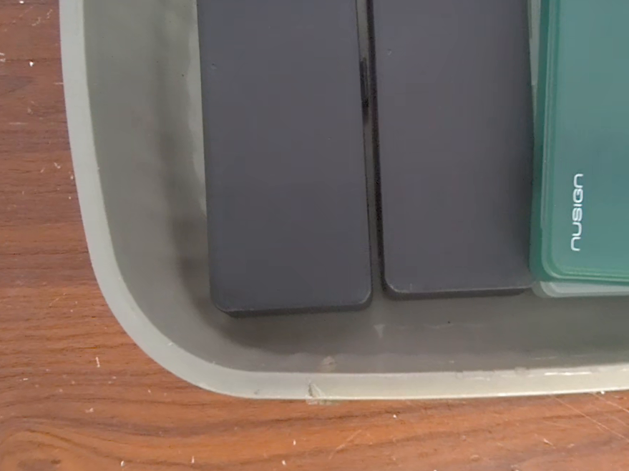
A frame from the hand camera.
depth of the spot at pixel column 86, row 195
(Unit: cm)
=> I'd say 18.6 cm.
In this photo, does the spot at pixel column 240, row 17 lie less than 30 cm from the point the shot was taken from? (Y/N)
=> Y
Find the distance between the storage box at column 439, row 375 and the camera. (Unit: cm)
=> Roughly 16.2 cm.
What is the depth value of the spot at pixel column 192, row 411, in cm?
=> Depth: 23.2 cm.
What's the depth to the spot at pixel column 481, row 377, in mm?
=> The depth is 161 mm.
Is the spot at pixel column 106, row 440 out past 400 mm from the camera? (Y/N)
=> N
